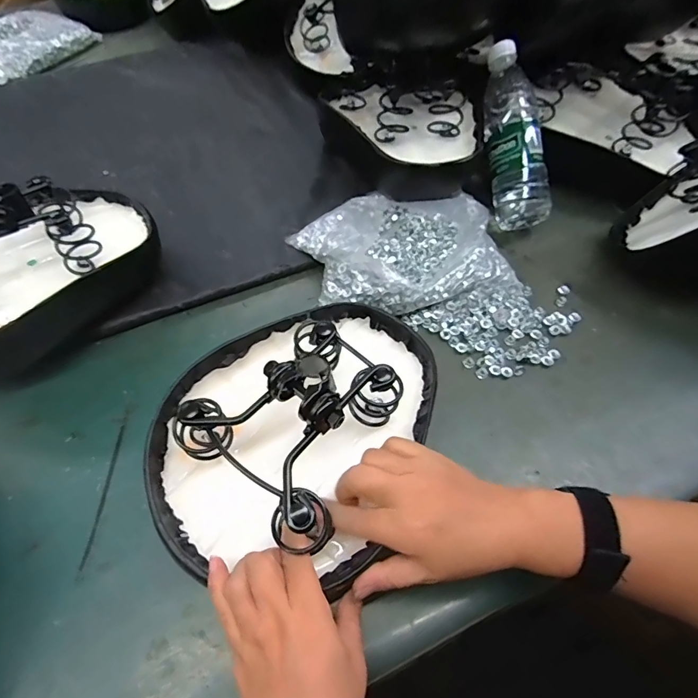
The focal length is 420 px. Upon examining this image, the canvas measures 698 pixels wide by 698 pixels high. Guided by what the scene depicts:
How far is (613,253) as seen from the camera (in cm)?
54.7

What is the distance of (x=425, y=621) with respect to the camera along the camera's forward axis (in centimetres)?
34.3

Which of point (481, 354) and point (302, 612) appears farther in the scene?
point (481, 354)

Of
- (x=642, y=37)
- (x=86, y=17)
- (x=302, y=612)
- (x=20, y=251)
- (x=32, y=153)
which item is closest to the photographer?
(x=302, y=612)

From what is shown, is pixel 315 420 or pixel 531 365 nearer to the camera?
pixel 315 420

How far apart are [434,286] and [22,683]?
535 mm

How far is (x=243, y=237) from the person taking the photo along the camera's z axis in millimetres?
565

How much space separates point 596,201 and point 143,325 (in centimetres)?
62.9

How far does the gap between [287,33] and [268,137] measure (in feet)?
0.646

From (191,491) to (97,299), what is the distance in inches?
10.17

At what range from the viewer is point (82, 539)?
366 mm

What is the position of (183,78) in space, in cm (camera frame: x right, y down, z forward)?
(-31.3, -50.3, 80.2)

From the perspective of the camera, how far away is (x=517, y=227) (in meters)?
0.606

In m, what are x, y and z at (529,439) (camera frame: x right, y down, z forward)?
(0.179, 0.092, 0.438)

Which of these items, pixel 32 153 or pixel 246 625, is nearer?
pixel 246 625

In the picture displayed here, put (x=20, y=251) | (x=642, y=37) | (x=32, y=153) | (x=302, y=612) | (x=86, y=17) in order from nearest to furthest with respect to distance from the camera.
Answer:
1. (x=302, y=612)
2. (x=20, y=251)
3. (x=32, y=153)
4. (x=642, y=37)
5. (x=86, y=17)

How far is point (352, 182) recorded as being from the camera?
627 millimetres

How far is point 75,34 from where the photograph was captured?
0.858m

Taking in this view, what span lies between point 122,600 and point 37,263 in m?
0.363

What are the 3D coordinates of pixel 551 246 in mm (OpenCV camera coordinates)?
(260, -131, 587)

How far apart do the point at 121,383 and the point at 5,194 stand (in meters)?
0.209

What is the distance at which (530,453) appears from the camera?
1.414ft

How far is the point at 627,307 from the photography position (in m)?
0.533
